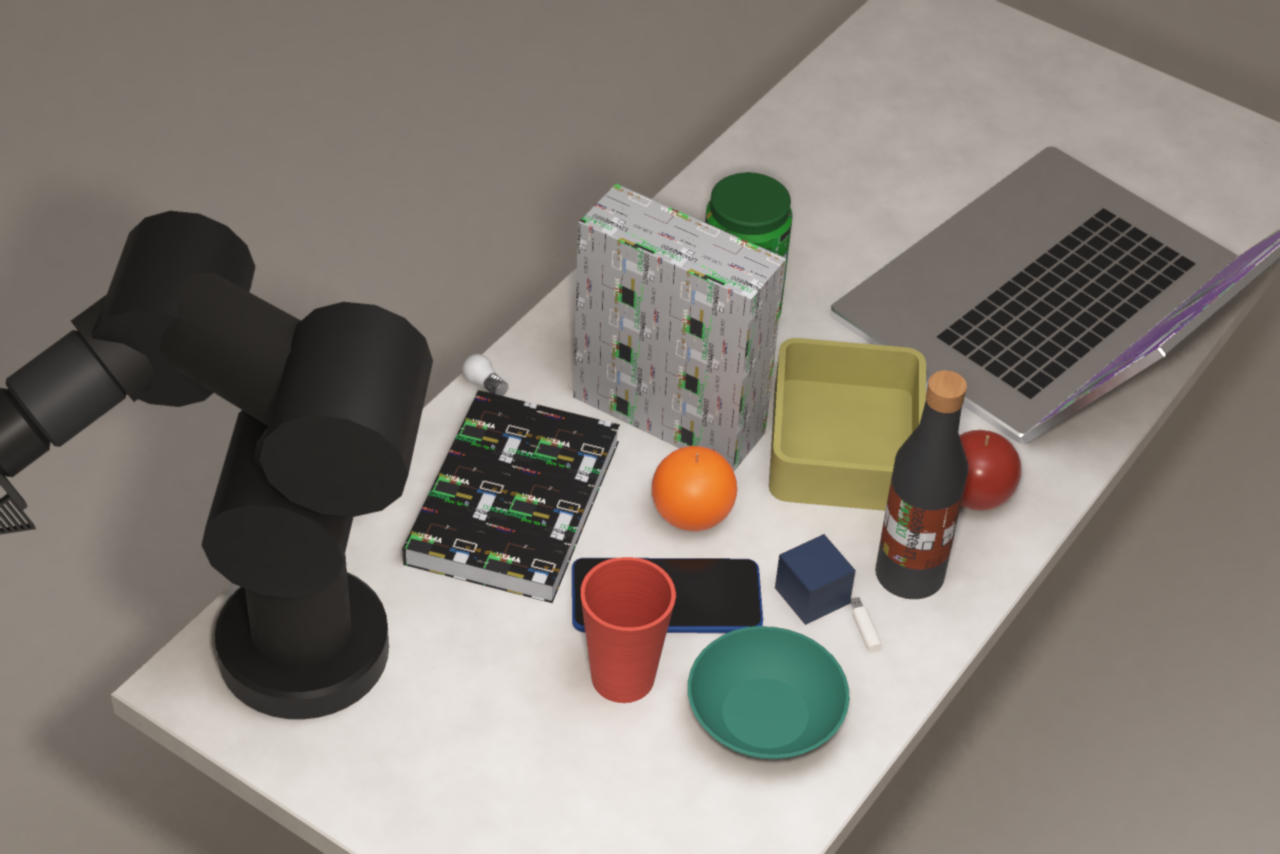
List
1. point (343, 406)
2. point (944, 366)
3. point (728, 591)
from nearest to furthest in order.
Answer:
point (343, 406) → point (728, 591) → point (944, 366)

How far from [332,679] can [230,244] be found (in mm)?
354

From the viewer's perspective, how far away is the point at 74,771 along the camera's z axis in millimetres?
2683

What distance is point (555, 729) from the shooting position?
185.2cm

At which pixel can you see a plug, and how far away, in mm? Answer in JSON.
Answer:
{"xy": [865, 626], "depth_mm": 1922}

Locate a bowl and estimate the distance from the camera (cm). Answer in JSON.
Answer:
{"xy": [768, 692], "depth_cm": 188.1}

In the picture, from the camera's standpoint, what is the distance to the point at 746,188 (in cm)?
209.4

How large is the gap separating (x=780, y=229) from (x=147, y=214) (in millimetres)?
1517

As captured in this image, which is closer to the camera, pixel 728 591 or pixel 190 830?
pixel 728 591

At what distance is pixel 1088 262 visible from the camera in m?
2.239

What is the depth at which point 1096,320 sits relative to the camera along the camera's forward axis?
7.162 ft

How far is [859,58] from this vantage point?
2.462m

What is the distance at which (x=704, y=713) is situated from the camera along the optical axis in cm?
184.6

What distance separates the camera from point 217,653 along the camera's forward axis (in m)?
1.855

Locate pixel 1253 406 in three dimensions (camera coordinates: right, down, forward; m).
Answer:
(0.840, -0.028, 3.169)

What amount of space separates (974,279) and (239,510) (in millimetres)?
838

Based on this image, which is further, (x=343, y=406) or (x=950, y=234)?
(x=950, y=234)

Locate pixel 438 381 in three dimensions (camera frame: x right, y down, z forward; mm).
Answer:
(-273, -62, 3137)

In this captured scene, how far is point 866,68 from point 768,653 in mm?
806
